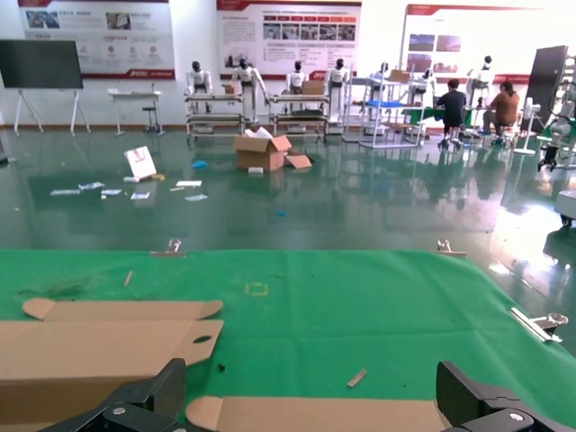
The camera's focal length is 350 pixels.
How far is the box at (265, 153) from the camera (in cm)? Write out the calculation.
Physical size ≈ 57.8 cm
Opposite edges: (237, 153), (283, 153)
Apparent size = 283 - 237 = 46 px
Depth = focal length * physical size / apparent size = 350 * 57.8 / 46 = 439.8 cm
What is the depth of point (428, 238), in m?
2.834
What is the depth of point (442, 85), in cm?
624.9
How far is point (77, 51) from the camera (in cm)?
615.5
